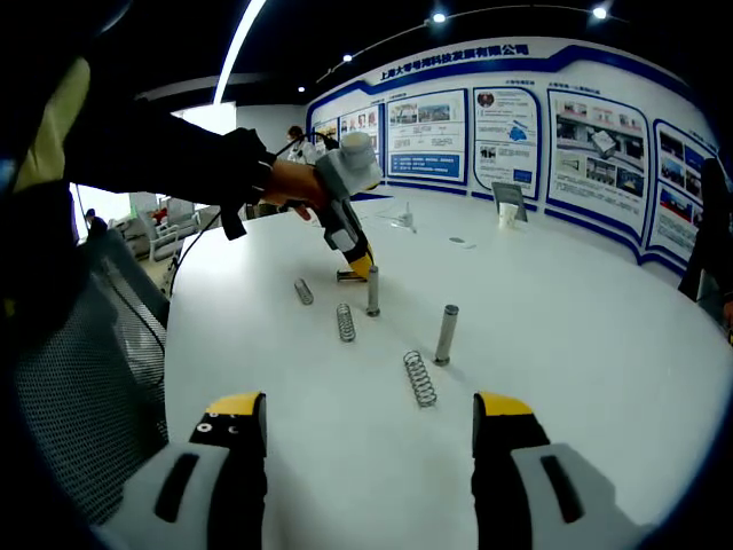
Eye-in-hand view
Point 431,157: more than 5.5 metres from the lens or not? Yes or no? No
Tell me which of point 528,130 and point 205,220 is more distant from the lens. Point 205,220
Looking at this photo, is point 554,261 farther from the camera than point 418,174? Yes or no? No
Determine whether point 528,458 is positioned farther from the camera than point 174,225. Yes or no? No
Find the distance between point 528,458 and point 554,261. About 0.55 metres
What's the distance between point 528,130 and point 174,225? About 4.12 metres
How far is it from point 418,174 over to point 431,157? About 0.28 metres
